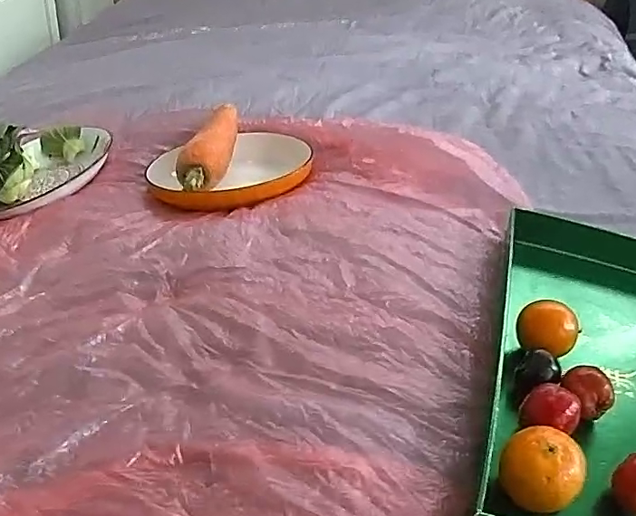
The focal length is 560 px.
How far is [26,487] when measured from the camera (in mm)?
247

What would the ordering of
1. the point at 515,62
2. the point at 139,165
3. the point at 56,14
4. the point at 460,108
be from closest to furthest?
the point at 139,165 → the point at 460,108 → the point at 515,62 → the point at 56,14

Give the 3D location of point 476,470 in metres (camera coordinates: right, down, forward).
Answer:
(0.083, 0.108, 0.267)

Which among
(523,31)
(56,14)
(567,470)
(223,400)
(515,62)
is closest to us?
(567,470)

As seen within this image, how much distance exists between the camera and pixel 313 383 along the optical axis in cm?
30.9

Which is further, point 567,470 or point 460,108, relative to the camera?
point 460,108

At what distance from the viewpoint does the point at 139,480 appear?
0.827ft

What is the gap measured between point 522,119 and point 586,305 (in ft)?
1.425

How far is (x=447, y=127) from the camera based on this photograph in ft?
2.265

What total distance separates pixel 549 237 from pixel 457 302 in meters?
0.134

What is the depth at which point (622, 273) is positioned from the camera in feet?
1.408

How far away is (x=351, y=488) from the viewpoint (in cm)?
24.9

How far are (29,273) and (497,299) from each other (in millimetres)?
376

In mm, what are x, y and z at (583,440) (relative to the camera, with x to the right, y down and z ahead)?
(154, 98, 282)

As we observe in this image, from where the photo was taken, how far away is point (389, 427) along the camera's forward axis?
0.284 m

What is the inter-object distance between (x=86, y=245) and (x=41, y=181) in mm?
225

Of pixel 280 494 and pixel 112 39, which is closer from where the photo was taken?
pixel 280 494

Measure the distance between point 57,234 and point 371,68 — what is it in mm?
620

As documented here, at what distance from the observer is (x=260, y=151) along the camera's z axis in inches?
23.71

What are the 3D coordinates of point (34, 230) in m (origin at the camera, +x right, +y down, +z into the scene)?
(-0.273, -0.038, 0.496)

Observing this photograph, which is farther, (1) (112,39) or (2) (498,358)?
(1) (112,39)

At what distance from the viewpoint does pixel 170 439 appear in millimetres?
275

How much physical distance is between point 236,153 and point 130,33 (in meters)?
0.882
